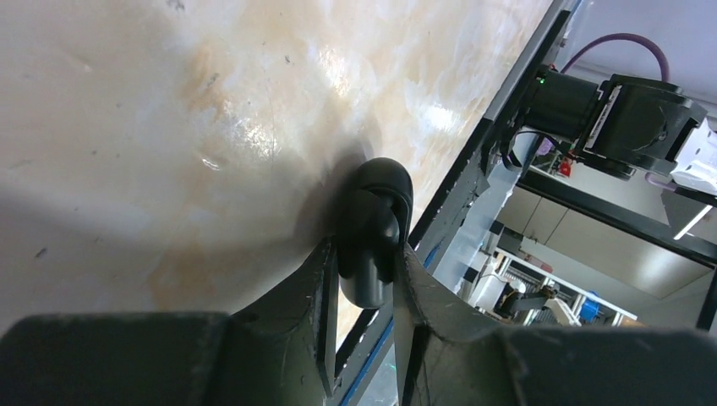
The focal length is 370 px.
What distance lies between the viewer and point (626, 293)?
14.114 feet

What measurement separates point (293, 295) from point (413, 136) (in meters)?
0.119

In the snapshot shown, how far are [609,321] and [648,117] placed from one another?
3.781m

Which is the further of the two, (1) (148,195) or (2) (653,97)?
(2) (653,97)

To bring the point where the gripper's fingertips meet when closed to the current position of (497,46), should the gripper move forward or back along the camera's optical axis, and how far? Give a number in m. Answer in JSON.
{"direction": "forward", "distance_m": 0.096}

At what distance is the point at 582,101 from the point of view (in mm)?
353

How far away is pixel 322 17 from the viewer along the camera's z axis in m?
0.093

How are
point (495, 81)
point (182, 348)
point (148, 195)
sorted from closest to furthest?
point (182, 348), point (148, 195), point (495, 81)

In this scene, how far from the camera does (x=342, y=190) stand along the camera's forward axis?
147mm

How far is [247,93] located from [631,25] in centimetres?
70.9

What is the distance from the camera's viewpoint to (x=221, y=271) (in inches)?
4.09

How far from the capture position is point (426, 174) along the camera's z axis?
23.9 cm

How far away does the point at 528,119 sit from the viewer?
1.275ft

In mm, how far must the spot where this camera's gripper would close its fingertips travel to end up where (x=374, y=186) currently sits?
33

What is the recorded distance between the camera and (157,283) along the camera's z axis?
86 mm

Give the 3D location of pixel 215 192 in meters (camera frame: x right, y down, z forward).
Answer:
(-0.036, -0.003, 0.089)

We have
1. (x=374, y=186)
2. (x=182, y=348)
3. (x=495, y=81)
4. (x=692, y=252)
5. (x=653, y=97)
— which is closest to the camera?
(x=182, y=348)

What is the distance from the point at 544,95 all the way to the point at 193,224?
0.376 m

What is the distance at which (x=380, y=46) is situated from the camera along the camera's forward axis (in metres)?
0.123

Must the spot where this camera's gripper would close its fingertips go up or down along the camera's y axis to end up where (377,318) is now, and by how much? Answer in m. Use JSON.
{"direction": "down", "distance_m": 0.075}

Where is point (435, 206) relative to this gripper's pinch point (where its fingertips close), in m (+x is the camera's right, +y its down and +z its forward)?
(0.061, -0.016, 0.165)

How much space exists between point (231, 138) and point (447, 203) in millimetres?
268

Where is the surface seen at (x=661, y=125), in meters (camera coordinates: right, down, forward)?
(0.259, -0.068, 0.315)

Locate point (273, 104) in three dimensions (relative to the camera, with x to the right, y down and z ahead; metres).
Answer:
(-0.023, -0.025, 0.092)

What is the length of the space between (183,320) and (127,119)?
0.046 metres

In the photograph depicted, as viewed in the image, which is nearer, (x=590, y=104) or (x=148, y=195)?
(x=148, y=195)

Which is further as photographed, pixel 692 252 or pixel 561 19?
pixel 692 252
